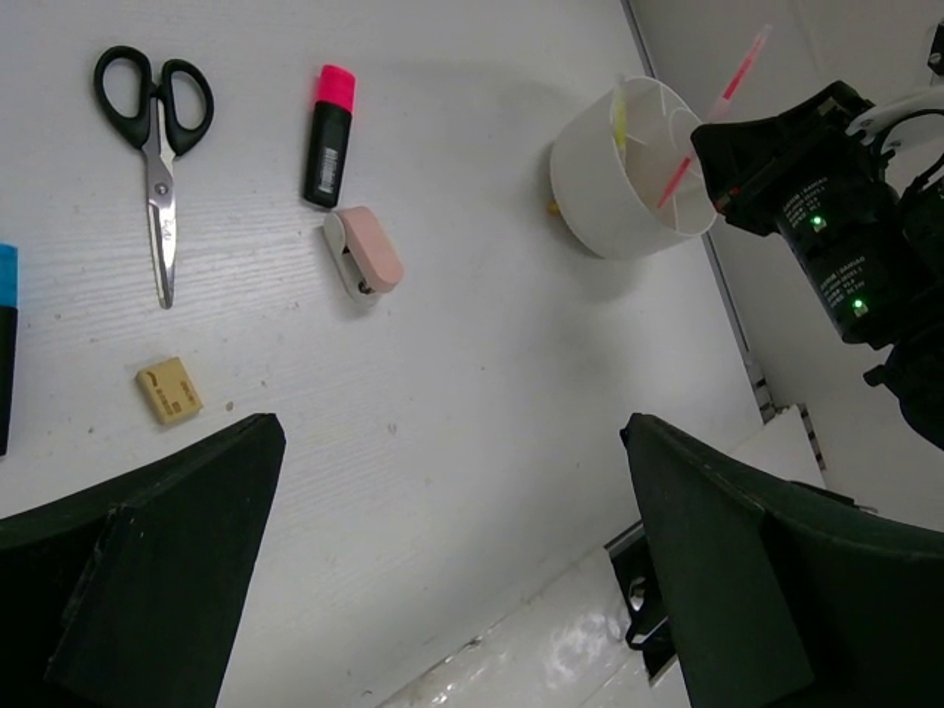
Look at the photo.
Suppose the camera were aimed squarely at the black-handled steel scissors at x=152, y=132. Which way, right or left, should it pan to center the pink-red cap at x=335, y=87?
Right.
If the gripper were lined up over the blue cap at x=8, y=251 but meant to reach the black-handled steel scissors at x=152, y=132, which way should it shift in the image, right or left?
Right.
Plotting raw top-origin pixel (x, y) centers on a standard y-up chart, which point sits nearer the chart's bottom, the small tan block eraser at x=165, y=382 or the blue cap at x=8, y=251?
The blue cap.
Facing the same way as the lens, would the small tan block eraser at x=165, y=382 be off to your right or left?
Left.
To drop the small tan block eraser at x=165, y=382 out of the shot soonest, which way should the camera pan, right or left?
Right.
